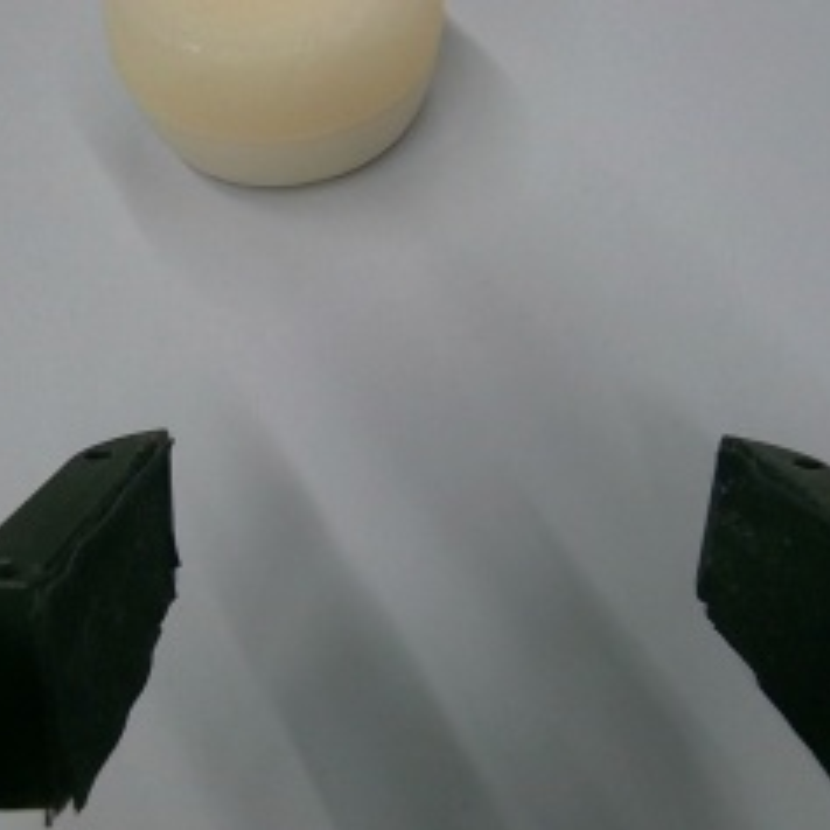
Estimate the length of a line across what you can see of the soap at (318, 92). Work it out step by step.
True span ~ 5.7 cm
Edges: (131, 92), (425, 92)
Apparent span = 425 - 131 = 294 px
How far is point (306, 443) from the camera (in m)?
0.140
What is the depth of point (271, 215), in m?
0.160
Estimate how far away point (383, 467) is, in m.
0.137
